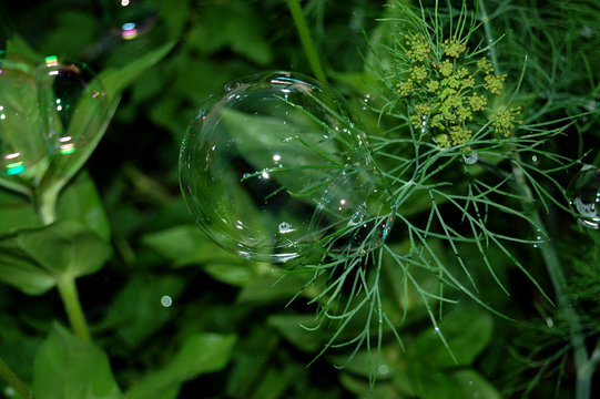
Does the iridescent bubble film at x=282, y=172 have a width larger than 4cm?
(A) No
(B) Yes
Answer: (B) Yes
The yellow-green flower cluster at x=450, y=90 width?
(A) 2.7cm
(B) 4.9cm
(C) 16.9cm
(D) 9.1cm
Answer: (B) 4.9cm
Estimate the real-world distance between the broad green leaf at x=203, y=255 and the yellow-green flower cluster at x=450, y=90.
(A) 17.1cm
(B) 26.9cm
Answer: (A) 17.1cm
